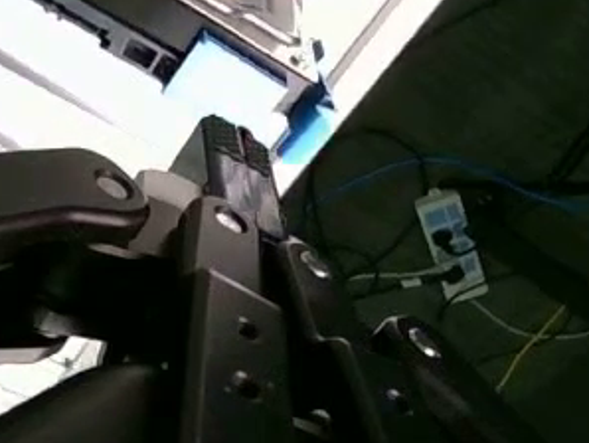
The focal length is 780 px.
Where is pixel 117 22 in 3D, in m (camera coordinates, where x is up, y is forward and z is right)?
(0.049, 0.190, -0.044)

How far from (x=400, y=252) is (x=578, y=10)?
1.586 feet

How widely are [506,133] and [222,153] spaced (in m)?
1.234

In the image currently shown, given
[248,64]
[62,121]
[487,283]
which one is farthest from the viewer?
[487,283]

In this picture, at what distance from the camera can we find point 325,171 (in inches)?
53.11

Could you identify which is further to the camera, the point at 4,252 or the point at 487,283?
the point at 487,283

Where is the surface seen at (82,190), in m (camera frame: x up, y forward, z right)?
(0.004, 0.107, -0.030)

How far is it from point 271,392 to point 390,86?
121.6 cm

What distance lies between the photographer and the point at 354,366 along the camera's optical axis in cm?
10.1

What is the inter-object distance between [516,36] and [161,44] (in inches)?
44.56

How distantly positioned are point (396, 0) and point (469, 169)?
3.401ft

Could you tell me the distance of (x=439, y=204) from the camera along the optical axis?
1.380m

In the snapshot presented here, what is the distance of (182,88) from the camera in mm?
197

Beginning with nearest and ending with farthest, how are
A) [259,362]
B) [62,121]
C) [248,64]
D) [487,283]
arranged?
1. [259,362]
2. [248,64]
3. [62,121]
4. [487,283]

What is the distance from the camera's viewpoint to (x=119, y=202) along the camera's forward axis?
11.0 centimetres

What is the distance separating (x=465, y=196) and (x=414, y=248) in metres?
0.129

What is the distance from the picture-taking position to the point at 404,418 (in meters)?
0.095

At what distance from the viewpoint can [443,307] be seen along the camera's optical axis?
1505 mm

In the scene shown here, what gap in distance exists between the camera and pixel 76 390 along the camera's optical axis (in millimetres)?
81

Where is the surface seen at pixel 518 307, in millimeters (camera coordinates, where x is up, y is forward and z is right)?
(-159, 1517, 406)

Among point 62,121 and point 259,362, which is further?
point 62,121

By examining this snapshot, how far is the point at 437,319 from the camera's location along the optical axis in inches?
59.95
